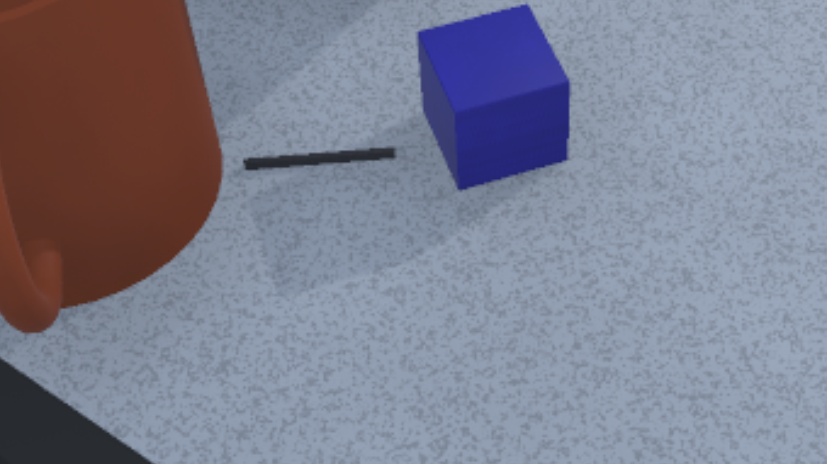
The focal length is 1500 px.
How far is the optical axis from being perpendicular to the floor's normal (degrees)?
52
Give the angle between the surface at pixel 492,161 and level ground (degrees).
90
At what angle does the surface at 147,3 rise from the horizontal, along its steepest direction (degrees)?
90
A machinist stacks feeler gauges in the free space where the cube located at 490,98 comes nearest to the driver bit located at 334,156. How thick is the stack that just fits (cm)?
1.2
